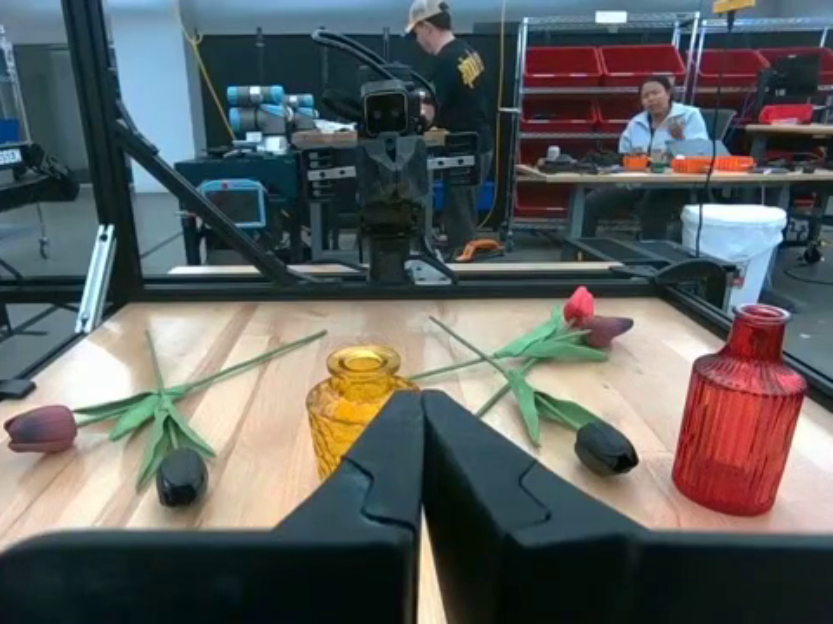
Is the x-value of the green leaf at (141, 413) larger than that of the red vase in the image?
no

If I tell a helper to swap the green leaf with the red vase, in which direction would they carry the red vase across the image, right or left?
left

